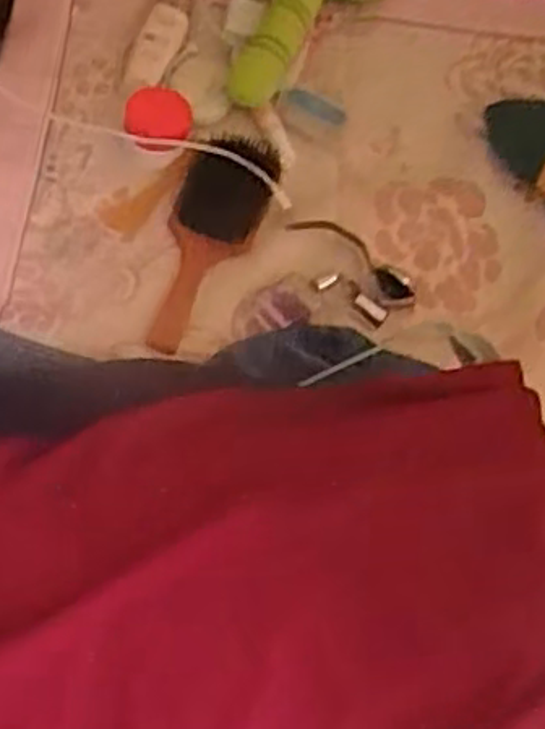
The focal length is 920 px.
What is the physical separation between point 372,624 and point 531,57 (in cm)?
65.3

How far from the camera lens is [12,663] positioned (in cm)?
55.2

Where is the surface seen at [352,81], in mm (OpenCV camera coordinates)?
(74, -271, 1006)

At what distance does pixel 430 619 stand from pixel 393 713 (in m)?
0.067

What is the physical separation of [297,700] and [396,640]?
7.4cm

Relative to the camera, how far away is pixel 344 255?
2.880 ft

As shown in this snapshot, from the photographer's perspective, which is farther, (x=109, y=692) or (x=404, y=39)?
(x=404, y=39)

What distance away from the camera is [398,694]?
1.825 feet

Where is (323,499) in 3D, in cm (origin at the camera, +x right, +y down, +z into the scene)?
(3.5, 9.3, 63.6)

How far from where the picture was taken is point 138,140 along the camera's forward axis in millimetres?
894

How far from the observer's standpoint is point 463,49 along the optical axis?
102.5cm

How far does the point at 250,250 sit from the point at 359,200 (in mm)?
109

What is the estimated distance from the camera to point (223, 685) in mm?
560

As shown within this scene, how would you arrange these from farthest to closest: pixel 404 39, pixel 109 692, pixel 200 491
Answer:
pixel 404 39
pixel 200 491
pixel 109 692

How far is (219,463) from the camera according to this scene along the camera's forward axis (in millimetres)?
647

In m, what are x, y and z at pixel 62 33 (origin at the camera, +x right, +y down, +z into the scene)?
(-0.211, -0.319, 0.971)

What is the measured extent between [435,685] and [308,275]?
16.43 inches

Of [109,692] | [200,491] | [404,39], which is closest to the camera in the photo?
[109,692]

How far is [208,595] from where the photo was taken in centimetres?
59.0

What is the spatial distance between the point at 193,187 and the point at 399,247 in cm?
19.5

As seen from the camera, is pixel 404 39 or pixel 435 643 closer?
pixel 435 643

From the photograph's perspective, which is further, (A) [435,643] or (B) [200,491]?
(B) [200,491]

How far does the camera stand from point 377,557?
612 millimetres
